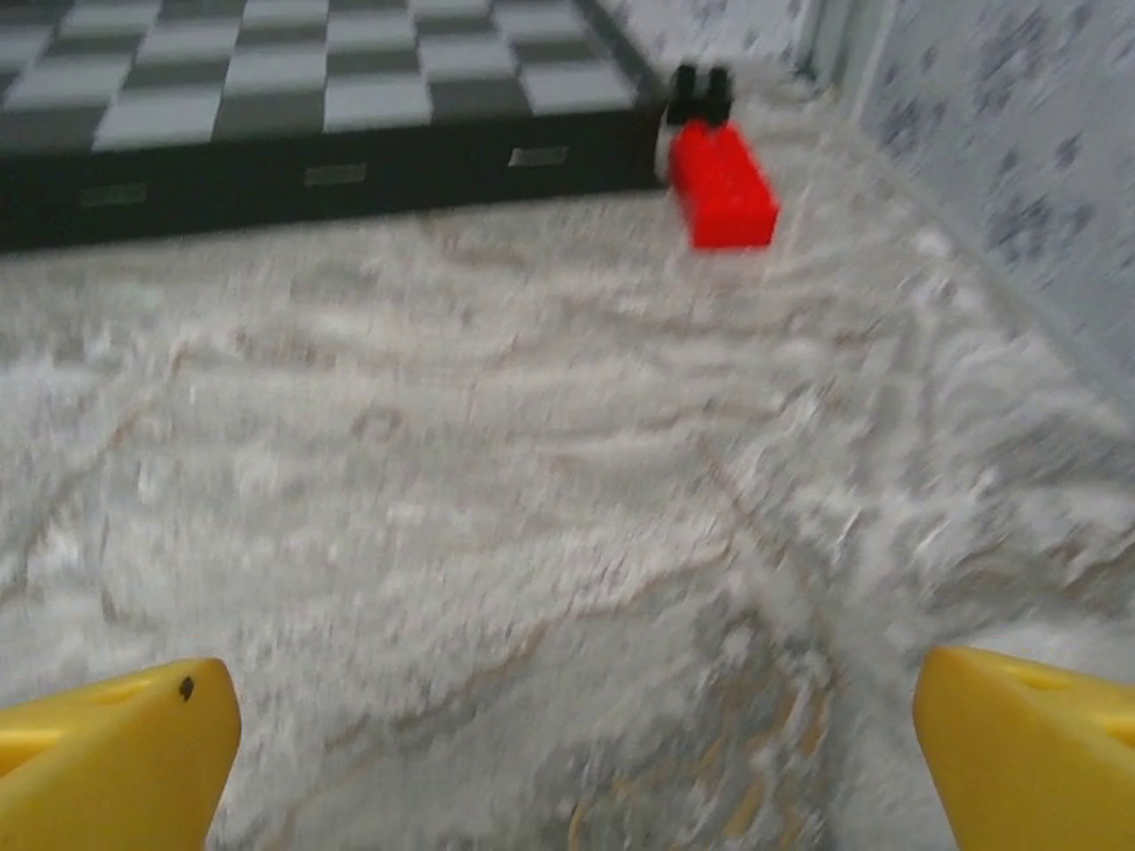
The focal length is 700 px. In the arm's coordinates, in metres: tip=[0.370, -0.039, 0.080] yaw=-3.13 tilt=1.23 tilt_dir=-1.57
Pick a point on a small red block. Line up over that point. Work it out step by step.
Small red block: pixel (722, 185)
Going straight down, the gripper lands at: (573, 825)
Gap right in the picture ≈ 0.064 m
Gap up in the picture ≈ 0.219 m
Picture right, in the arm's axes = (cos(yaw), sin(yaw)) = (cos(-3.13), sin(-3.13)) = (-1.000, -0.012)
Picture up, in the arm's axes = (-sin(yaw), cos(yaw)) = (0.012, -1.000)
Move = gap right · picture right + gap up · picture up = 0.064 · (-1.000, -0.012) + 0.219 · (0.012, -1.000) = (-0.061, -0.220) m
New position = tip + move = (0.370, -0.039) + (-0.061, -0.220) = (0.309, -0.259) m
Distance to move = √((-0.061)² + (-0.220)²) = 0.228 m
Lined up before moving (within 0.02 m)? 0.228 ≥ 0.02, so no
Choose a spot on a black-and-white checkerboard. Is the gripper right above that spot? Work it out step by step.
Black-and-white checkerboard: pixel (302, 89)
Going straight down, the gripper lands at: (573, 825)
Gap right in the picture ≈ -0.104 m
Gap up in the picture ≈ 0.252 m
Picture right, in the arm's axes = (cos(yaw), sin(yaw)) = (cos(-3.13), sin(-3.13)) = (-1.000, -0.012)
Picture up, in the arm's axes = (-sin(yaw), cos(yaw)) = (0.012, -1.000)
Move = gap right · picture right + gap up · picture up = -0.104 · (-1.000, -0.012) + 0.252 · (0.012, -1.000) = (0.107, -0.251) m
New position = tip + move = (0.370, -0.039) + (0.107, -0.251) = (0.477, -0.290) m
Distance to move = √(0.107² + (-0.251)²) = 0.273 m
Lined up (within 0.02 m)? 0.273 ≥ 0.02, so no
